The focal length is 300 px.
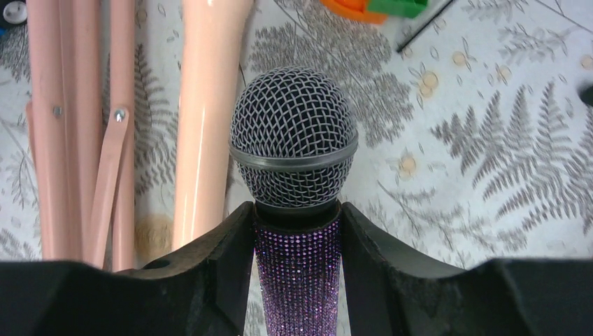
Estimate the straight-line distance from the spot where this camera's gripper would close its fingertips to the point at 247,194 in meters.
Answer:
0.080

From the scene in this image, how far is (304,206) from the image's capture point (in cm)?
11.6

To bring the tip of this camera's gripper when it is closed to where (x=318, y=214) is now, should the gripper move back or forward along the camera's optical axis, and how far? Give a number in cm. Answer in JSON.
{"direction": "back", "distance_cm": 2.8}

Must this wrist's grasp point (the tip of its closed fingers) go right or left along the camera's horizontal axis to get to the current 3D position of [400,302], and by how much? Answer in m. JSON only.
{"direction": "right", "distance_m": 0.020}

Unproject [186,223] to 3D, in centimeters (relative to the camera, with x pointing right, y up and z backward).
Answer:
(-7.3, -3.4, -19.4)

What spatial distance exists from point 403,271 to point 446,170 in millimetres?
177

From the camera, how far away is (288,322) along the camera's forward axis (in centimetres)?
13.9

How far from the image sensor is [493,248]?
0.224 metres

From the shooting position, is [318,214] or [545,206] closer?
[318,214]

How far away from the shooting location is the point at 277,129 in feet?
0.344

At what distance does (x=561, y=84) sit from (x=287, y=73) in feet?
0.695

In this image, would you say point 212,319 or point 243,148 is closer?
point 212,319

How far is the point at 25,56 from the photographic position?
0.684 feet

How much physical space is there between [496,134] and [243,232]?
0.646 feet

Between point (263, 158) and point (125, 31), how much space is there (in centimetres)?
14.7

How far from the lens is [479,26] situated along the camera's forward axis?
204 mm

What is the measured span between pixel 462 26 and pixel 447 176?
0.337ft

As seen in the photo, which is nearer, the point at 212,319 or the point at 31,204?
the point at 212,319

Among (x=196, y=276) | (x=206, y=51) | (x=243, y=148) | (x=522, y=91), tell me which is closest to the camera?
(x=196, y=276)

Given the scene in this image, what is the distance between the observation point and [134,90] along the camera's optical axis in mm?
211

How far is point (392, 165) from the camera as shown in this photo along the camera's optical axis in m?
0.217

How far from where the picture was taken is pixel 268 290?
136 mm

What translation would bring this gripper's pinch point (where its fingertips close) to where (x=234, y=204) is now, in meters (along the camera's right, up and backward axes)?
(-0.046, -0.005, -0.071)

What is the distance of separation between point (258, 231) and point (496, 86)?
0.195 meters

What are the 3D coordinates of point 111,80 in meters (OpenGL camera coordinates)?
(-0.115, 0.056, -0.184)

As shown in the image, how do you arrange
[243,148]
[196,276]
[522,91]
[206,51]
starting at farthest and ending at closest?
[522,91] > [206,51] > [243,148] > [196,276]

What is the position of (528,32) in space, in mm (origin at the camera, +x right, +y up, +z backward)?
(157, 95, -204)
